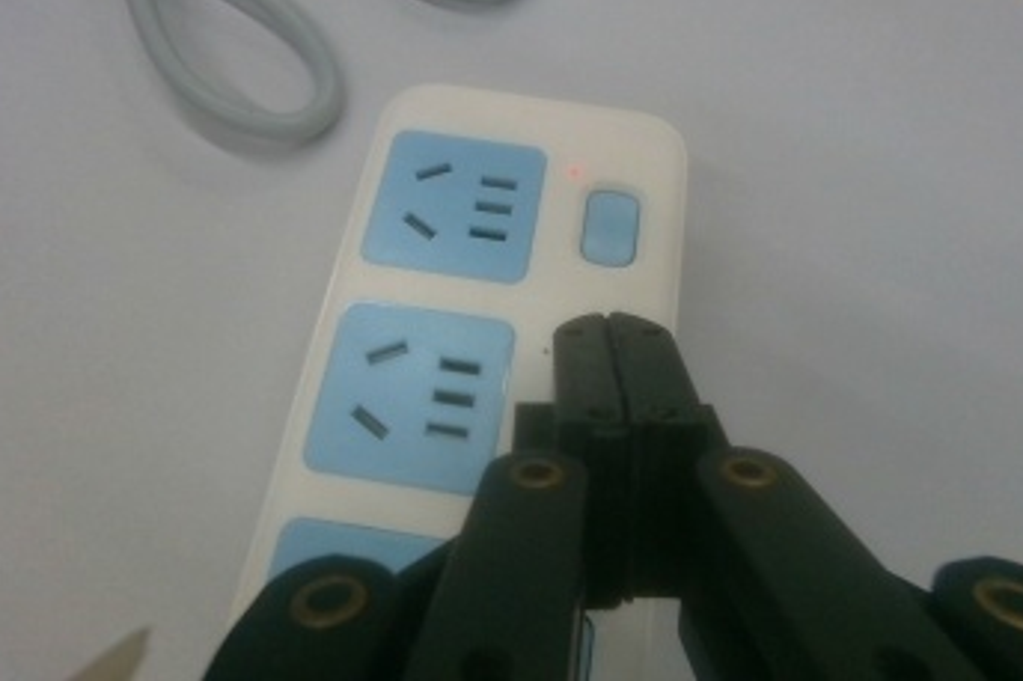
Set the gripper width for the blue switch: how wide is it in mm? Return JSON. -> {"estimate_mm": 11}
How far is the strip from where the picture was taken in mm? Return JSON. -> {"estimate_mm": 126}
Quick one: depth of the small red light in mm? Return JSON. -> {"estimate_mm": 142}
